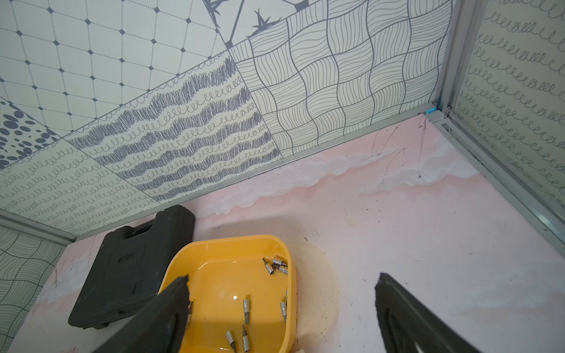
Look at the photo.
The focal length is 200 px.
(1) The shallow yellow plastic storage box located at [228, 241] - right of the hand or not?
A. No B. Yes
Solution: A
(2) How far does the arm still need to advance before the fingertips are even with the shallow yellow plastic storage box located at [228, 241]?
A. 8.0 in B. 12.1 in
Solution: A
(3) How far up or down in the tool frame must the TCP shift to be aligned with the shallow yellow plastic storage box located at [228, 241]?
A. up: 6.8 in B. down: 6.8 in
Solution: B
